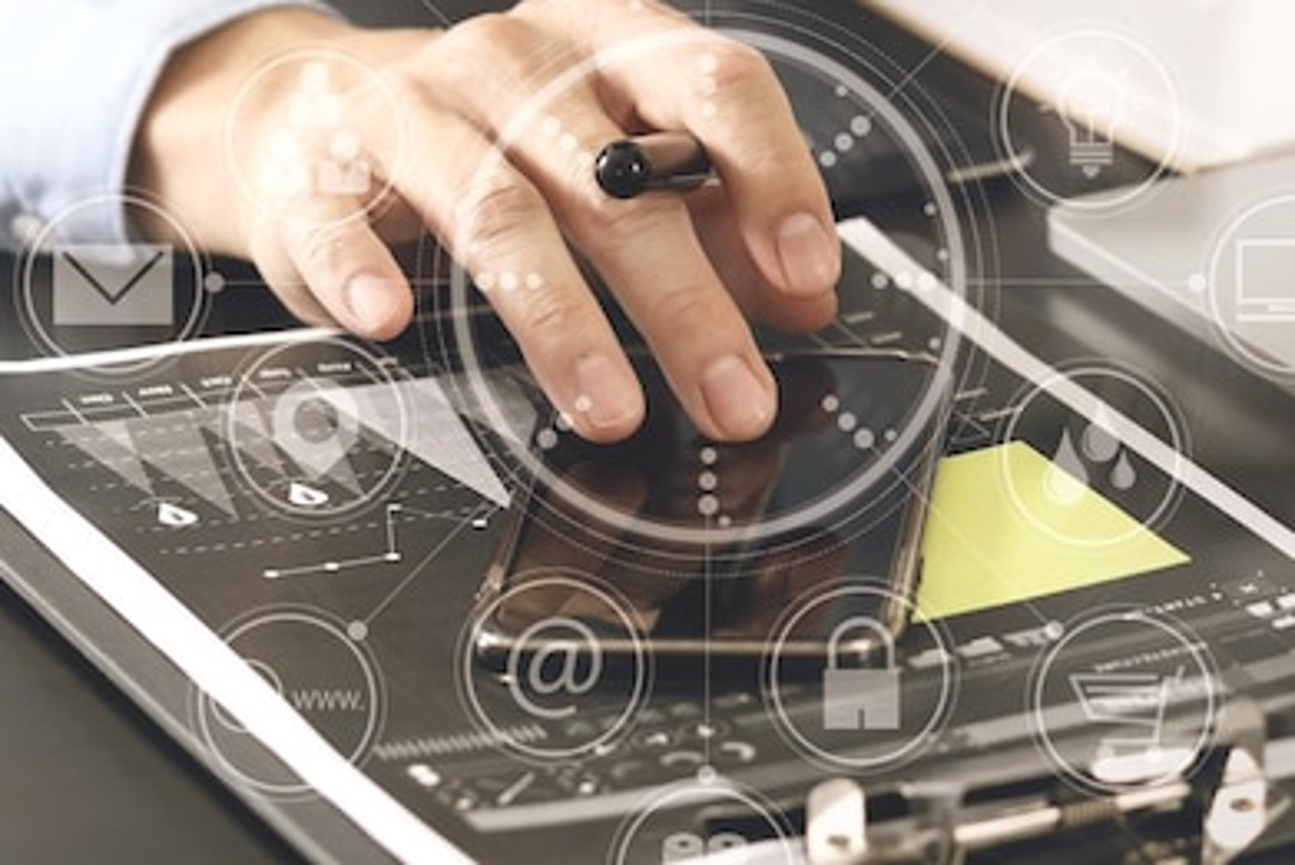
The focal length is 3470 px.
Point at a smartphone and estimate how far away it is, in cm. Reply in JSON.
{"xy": [726, 525], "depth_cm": 60.1}
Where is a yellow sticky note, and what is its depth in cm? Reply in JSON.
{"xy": [1025, 535], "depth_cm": 60.5}
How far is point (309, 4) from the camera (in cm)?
64.6
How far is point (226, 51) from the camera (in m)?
0.666
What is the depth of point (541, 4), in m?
0.626
